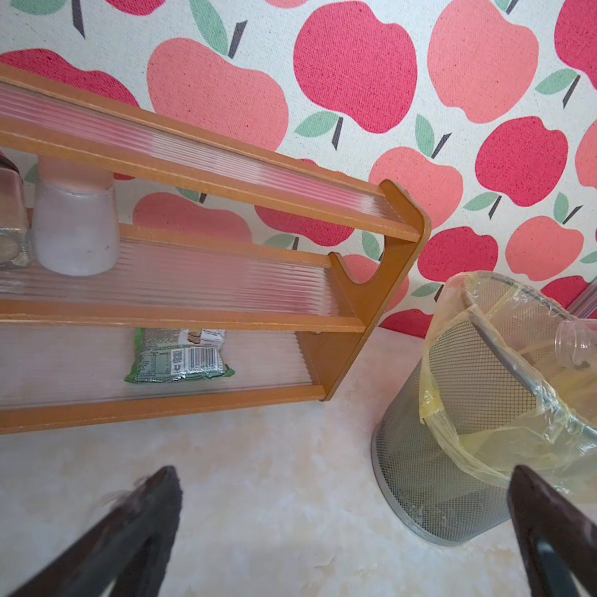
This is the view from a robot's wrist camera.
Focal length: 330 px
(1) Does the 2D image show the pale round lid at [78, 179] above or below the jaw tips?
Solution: Above
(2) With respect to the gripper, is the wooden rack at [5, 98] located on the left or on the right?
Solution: Left
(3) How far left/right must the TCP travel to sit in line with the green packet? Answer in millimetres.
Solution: 215 millimeters left
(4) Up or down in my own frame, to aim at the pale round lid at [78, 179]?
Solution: Up
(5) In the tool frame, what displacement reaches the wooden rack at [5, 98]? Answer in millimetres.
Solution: 218 millimeters left, 96 millimeters up and 181 millimeters forward
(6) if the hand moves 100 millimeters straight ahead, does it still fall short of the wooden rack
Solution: Yep
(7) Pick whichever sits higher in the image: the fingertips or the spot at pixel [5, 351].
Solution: The spot at pixel [5, 351]
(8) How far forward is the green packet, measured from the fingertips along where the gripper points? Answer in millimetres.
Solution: 279 millimeters
